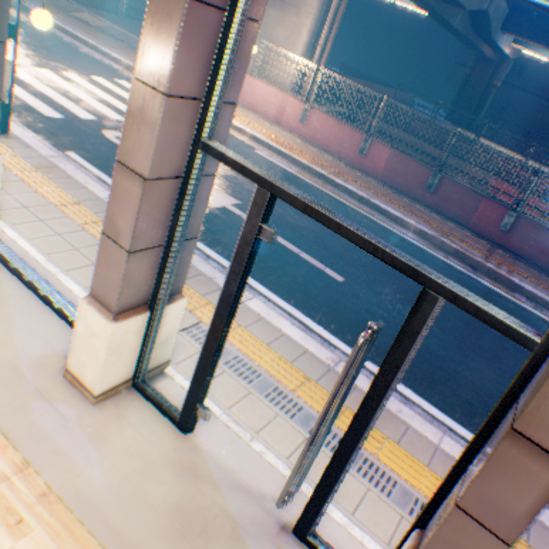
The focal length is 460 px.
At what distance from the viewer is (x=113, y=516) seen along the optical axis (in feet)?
10.9

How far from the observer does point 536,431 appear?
198 centimetres

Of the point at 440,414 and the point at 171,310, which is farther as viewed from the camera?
the point at 440,414

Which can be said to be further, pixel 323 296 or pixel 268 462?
pixel 323 296

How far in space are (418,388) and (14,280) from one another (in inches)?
185

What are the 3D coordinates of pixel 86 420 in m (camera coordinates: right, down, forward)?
(-1.42, 1.11, 3.87)

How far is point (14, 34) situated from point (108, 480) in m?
6.55

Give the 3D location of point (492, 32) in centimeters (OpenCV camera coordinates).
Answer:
(1487, -1653, 2810)

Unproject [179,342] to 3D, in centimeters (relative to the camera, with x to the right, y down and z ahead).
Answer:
(-92, 67, 490)

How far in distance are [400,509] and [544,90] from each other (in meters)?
53.7

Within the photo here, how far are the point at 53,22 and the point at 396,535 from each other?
19407 millimetres

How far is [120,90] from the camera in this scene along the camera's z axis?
1304cm

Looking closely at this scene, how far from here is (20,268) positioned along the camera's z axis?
502cm

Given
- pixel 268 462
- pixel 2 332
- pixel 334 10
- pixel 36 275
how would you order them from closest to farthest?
pixel 268 462
pixel 2 332
pixel 36 275
pixel 334 10

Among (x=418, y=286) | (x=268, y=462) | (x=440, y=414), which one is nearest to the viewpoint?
(x=268, y=462)

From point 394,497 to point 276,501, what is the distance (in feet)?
4.12

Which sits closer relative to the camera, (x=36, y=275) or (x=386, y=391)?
(x=386, y=391)

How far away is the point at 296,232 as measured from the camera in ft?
28.5

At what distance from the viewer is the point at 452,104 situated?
4039cm

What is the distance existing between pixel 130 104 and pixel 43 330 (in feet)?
8.09

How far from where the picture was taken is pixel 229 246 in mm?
7389

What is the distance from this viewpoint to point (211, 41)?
2.82m

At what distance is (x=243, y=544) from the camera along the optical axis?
3379mm
